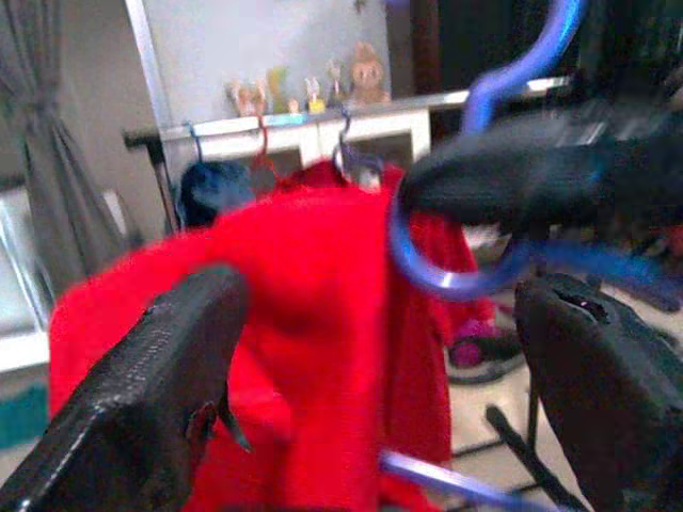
Query: I need to know which is nearer the camera, the surface at <236, 168> or the surface at <642, 325>. Answer in a sentence.
Result: Between the surface at <642, 325> and the surface at <236, 168>, the nearer to the camera turns out to be the surface at <642, 325>.
Query: The surface at <449, 160> is further than the surface at <163, 490> by how much? (Unit: centimetres) Answer in a sentence.
Result: The extra depth of the surface at <449, 160> over the surface at <163, 490> is 4.1cm.
Query: How much distance separates the camera from the surface at <457, 158>? (Unit: centimetres) Answer in a sentence.
Result: From where the picture was taken, the surface at <457, 158> is about 10.4cm away.
